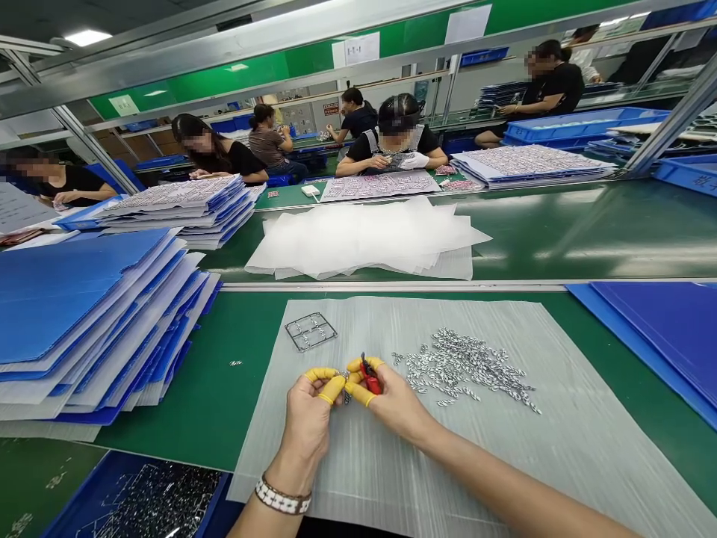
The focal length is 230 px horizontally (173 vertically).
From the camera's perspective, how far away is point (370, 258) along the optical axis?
66.1cm

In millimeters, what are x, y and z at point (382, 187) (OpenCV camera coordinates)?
(97, -495, 1100)

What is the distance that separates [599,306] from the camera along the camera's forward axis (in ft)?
1.793

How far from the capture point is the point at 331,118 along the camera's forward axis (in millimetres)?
4223

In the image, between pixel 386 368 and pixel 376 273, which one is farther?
pixel 376 273

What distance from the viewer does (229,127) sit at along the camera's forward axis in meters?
4.137

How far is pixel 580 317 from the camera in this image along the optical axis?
0.524m

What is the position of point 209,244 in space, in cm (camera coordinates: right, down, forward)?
(-56.6, -12.3, 78.8)

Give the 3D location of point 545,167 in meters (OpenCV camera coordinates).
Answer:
(0.699, -0.520, 1.049)

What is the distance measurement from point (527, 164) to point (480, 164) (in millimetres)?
164

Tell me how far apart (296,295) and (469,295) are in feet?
1.285

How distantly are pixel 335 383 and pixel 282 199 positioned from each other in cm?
116.8

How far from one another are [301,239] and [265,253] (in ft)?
0.432

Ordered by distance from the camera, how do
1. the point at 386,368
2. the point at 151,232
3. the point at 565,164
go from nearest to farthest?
the point at 386,368
the point at 151,232
the point at 565,164

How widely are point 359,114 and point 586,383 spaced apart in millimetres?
2784

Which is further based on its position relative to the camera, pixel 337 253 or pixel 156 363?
pixel 337 253

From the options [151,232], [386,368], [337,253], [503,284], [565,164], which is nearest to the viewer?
[386,368]

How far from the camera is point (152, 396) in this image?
0.341 metres

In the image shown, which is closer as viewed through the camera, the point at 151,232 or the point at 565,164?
the point at 151,232

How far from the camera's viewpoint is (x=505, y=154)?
123.7 centimetres

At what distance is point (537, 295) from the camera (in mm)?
570

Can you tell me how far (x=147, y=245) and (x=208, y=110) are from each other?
138.23 inches

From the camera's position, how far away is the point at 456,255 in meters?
0.687
